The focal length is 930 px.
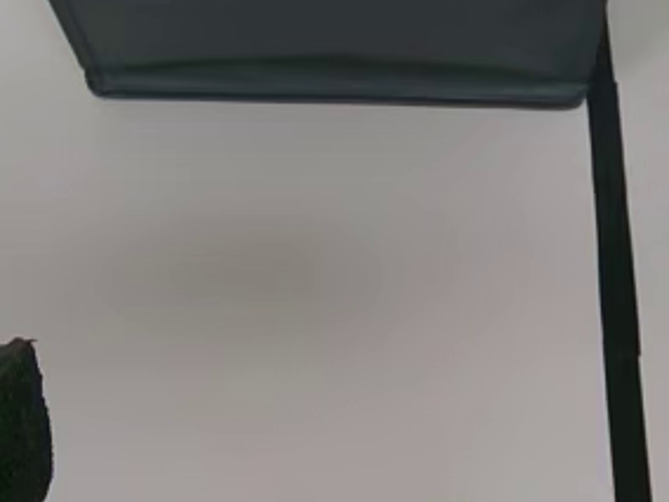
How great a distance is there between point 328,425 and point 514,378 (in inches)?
3.80

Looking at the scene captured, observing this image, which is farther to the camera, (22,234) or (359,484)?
(22,234)

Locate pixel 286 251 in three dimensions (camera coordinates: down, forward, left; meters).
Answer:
(0.000, 0.506, 0.025)

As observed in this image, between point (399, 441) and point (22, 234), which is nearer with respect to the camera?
point (399, 441)

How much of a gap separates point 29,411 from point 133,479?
0.352 meters

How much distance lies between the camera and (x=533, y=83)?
1.739ft

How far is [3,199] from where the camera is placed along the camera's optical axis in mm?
533

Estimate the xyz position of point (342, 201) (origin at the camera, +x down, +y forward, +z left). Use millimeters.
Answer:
(-27, 519, -6)

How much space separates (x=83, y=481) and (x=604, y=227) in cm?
29.9

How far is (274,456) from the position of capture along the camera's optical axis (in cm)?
45.0

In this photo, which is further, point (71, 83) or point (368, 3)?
point (71, 83)

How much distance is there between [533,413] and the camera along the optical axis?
0.451 metres

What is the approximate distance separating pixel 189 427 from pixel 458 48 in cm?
24.6

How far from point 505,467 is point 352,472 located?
0.243ft

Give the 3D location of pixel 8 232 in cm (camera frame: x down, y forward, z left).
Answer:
(-1.0, 52.3, 17.6)

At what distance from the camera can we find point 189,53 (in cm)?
52.6

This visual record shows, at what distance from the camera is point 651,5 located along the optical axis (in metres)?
0.576

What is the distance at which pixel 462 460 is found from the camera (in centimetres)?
44.1

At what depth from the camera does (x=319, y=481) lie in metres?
0.442

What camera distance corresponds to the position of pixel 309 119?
1.798 ft

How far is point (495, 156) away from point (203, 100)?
174 mm
